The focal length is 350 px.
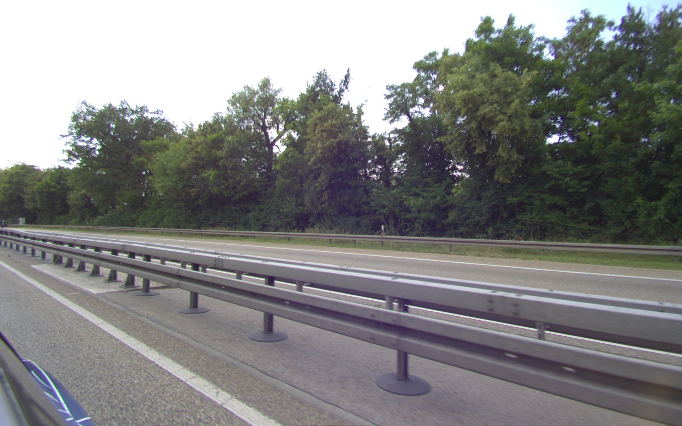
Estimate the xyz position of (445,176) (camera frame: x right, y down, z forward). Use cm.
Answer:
(723, -227, 2332)

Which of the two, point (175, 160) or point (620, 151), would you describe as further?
point (175, 160)

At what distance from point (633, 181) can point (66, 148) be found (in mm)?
64508

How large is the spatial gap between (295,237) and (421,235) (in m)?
8.58

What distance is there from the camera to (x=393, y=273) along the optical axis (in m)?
11.9

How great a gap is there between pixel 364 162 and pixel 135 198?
36841 millimetres

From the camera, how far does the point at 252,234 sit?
2774 centimetres

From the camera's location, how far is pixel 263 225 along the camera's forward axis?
31150mm

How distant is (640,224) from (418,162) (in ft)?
44.1

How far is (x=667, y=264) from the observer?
1241cm

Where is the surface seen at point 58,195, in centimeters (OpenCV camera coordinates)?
(-5468, -319, 6985)

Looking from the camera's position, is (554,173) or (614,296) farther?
(554,173)

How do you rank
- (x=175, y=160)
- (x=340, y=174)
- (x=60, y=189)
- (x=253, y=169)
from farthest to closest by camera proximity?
(x=60, y=189) > (x=175, y=160) > (x=253, y=169) > (x=340, y=174)

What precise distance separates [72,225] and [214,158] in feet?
163

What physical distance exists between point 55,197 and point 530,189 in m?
83.5

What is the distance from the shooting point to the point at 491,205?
18424mm

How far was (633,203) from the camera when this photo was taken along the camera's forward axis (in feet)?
49.5

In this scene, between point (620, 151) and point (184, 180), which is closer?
point (620, 151)

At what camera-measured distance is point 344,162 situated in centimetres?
2549

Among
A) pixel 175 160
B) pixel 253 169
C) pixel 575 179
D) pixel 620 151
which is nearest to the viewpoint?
pixel 620 151

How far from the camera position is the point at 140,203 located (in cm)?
4836

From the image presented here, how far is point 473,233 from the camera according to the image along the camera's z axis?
1963 cm

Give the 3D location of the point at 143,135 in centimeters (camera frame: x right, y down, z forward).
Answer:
(-2745, -1064, 5052)
